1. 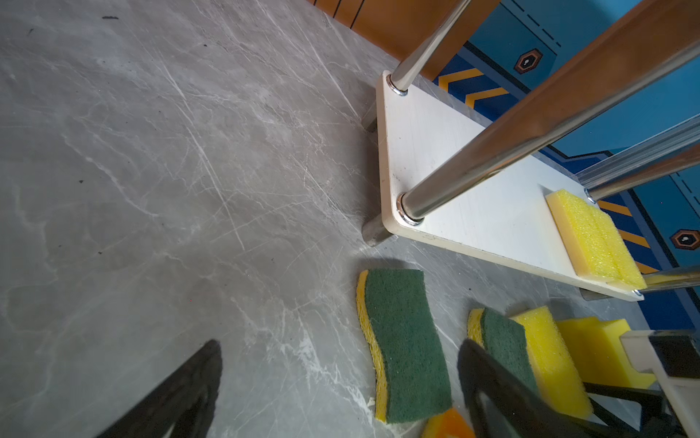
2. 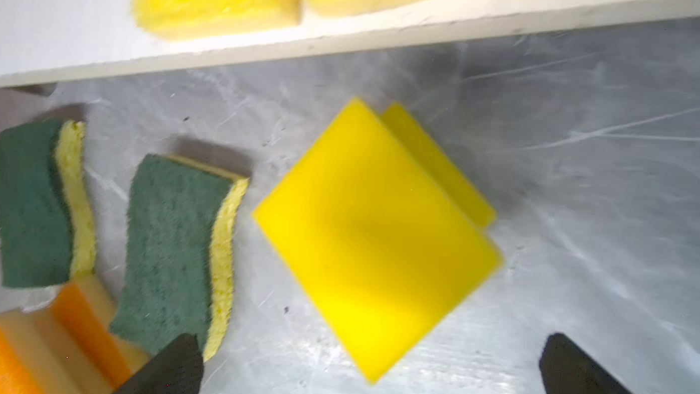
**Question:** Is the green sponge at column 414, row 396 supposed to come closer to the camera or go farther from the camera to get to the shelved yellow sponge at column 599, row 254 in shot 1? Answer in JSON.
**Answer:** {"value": "farther"}

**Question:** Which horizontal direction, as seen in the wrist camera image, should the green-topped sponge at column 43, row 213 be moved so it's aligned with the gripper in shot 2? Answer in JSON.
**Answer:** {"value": "right"}

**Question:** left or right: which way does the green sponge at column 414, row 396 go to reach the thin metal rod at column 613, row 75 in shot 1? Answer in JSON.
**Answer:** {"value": "right"}

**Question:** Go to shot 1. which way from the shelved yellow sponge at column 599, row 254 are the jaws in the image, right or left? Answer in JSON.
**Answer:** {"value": "left"}

